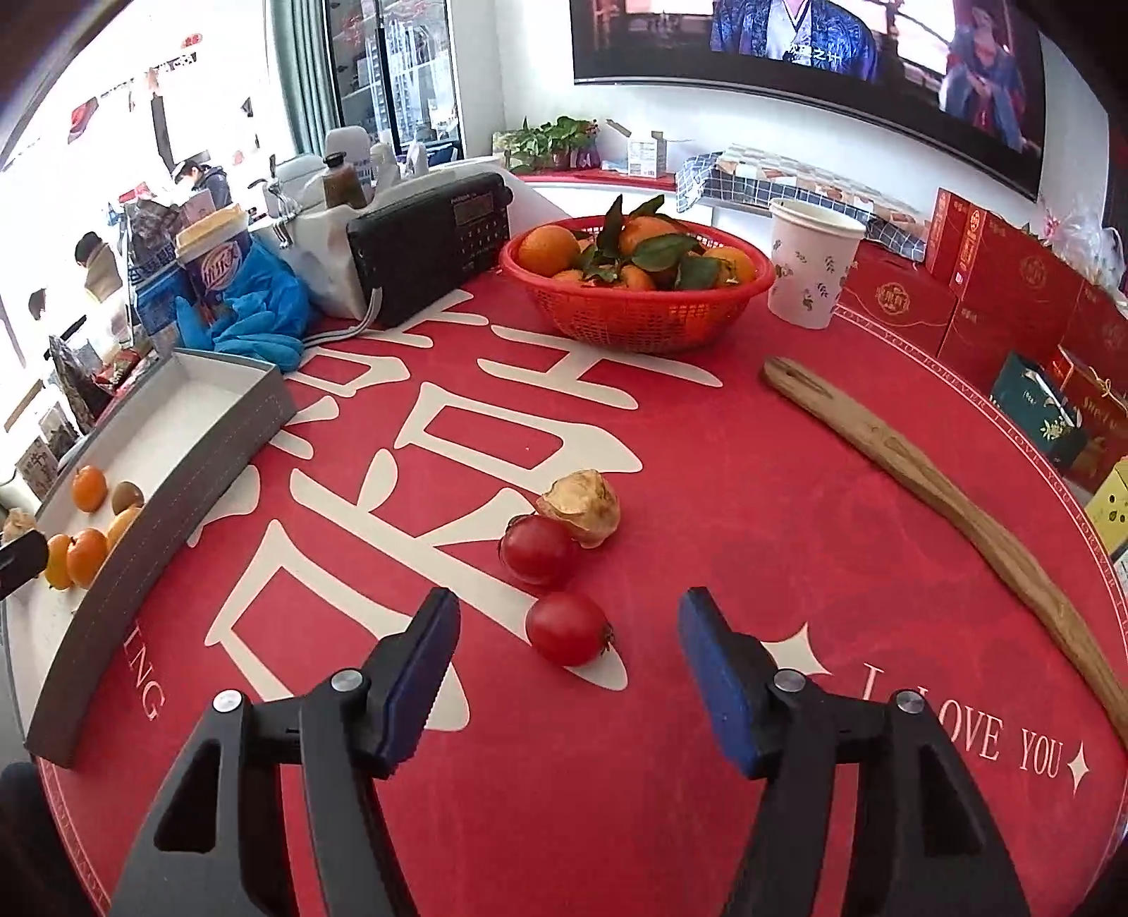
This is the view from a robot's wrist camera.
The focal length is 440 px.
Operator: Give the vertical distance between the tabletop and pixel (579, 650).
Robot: 0.6 in
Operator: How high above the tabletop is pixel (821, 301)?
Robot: 0.9 in
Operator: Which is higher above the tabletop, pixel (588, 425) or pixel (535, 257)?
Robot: pixel (535, 257)
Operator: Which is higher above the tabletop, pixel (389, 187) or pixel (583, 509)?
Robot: pixel (389, 187)
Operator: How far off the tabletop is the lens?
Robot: 5.3 in
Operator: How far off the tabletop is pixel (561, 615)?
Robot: 0.8 in
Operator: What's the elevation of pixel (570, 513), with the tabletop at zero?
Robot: 0.9 in
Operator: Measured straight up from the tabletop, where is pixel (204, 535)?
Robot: 0.0 in
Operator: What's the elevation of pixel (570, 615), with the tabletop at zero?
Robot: 0.8 in
